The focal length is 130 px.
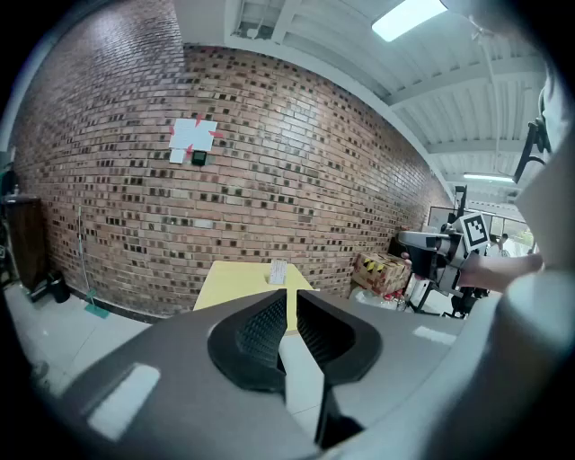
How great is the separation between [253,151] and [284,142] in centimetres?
23.4

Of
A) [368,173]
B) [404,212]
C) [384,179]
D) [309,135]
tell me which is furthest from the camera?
[404,212]

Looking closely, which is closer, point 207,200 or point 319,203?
point 207,200

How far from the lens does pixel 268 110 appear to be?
0.796m

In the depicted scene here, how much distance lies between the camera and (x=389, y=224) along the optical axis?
1.516 meters

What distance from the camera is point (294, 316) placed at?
52.1cm

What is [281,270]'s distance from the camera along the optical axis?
30.59 inches

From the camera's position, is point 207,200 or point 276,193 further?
point 276,193

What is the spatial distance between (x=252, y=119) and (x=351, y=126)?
3.007 feet

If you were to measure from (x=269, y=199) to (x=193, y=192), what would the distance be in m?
0.512

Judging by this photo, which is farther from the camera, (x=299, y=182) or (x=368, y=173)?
(x=368, y=173)

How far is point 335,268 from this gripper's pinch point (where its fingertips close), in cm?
132.9

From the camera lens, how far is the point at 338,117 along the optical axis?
989mm

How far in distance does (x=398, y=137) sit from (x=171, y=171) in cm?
248.0

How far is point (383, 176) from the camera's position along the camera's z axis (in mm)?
1318

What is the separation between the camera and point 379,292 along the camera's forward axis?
1.061 m

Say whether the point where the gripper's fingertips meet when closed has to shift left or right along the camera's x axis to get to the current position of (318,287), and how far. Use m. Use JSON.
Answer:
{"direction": "right", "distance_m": 0.281}

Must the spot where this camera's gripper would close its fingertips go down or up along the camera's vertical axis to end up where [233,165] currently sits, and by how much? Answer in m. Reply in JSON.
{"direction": "up", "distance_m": 0.454}

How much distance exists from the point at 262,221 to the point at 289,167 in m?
0.441

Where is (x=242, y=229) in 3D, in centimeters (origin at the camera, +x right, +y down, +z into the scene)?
(-33.4, 2.2, 91.8)

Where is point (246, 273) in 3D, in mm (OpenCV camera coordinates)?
(-275, 301, 815)

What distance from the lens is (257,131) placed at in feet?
2.667

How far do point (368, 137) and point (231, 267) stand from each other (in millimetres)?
1738

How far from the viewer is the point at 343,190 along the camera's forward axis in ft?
3.779

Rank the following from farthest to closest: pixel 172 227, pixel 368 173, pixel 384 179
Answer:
pixel 384 179
pixel 368 173
pixel 172 227

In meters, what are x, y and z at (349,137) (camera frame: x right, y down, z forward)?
(0.549, -0.823, 1.069)

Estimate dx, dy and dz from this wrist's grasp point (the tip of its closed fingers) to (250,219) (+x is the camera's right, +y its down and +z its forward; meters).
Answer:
(-0.284, -0.101, 0.814)
